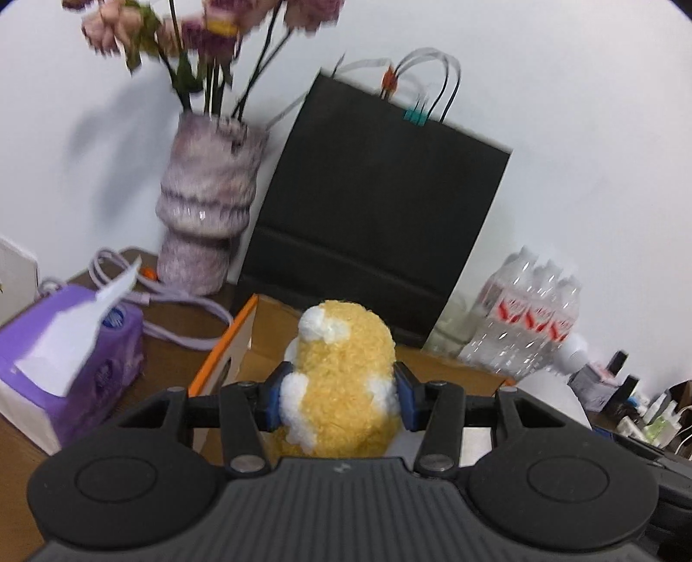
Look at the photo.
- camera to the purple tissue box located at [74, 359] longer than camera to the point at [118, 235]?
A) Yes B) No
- B) No
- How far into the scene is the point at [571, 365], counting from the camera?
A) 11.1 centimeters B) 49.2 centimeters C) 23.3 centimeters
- B) 49.2 centimeters
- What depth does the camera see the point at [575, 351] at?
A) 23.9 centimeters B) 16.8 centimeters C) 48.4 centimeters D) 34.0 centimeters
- C) 48.4 centimeters
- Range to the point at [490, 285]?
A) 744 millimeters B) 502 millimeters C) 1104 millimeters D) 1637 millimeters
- B) 502 millimeters
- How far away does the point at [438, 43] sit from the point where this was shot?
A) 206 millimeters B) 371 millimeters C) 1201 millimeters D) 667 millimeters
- B) 371 millimeters
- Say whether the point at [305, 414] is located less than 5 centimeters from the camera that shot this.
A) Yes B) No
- B) No
